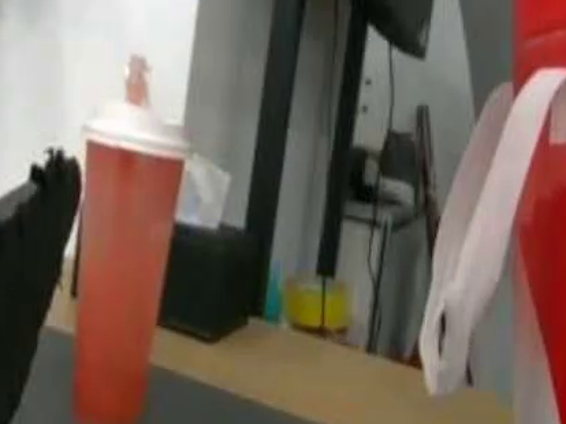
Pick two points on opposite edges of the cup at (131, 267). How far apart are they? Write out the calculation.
Real span ≈ 6.5 cm
Edges: (80, 264), (164, 269)
Span in the image = √((164 − 80)² + (269 − 264)²) = 84 px
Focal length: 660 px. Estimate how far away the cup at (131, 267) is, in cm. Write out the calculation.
Depth = focal length × real span ÷ span in the image = 660 × 6.5 ÷ 84 = 51.1 cm
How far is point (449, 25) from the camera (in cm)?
291.9
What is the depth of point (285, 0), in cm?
106.5
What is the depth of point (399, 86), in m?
2.951
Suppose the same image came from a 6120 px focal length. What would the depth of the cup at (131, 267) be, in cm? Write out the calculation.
Depth = focal length × real span ÷ span in the image = 6120 × 6.5 ÷ 84 = 473.6 cm
